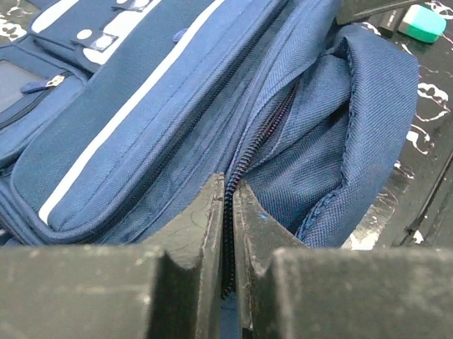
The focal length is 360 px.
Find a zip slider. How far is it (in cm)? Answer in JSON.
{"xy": [37, 86], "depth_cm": 33.6}
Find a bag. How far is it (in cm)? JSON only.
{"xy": [186, 73], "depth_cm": 21.7}
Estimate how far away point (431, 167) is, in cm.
40.5
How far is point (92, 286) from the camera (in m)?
0.031
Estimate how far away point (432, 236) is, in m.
0.367
